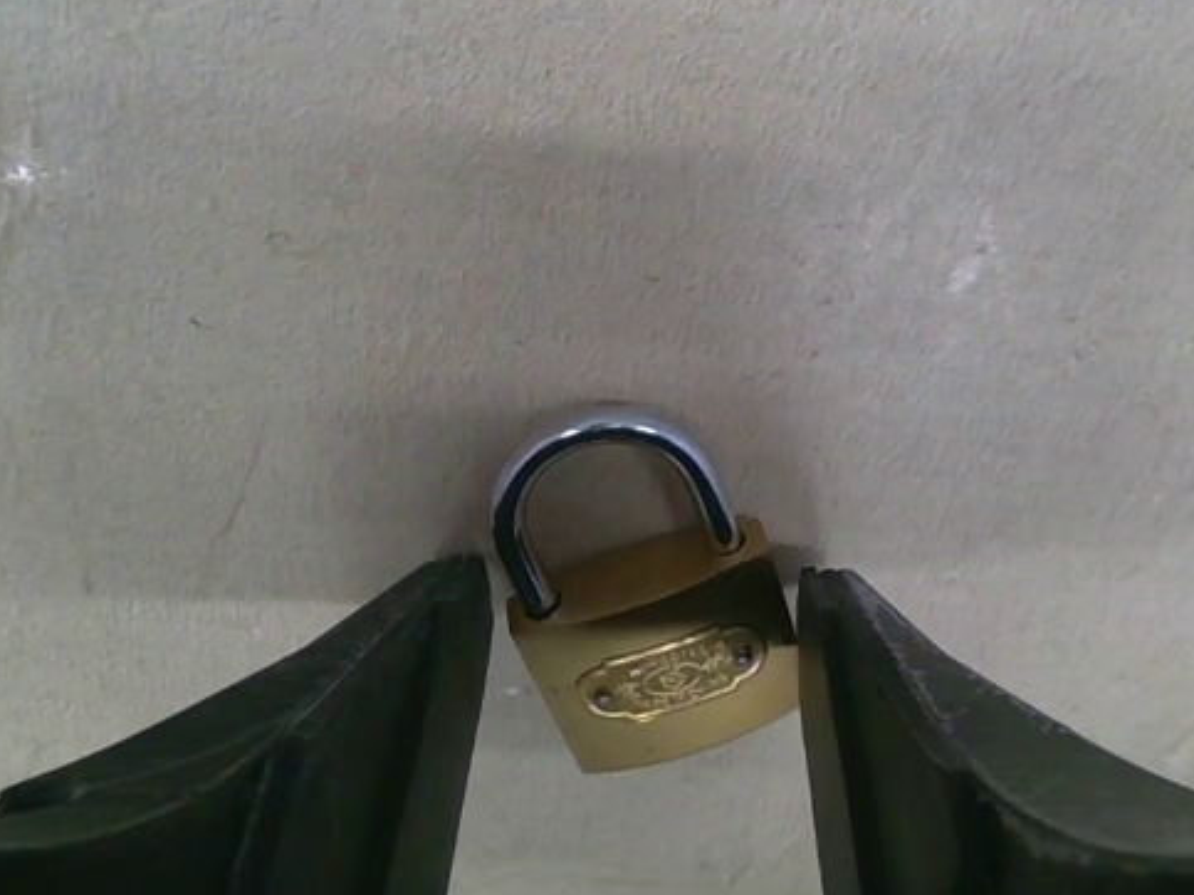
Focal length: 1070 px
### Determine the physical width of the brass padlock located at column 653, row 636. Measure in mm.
37

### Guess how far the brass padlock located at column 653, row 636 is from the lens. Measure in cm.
14.5

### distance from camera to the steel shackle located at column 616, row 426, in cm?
13.7

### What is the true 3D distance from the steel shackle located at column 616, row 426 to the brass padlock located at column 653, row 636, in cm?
3.0

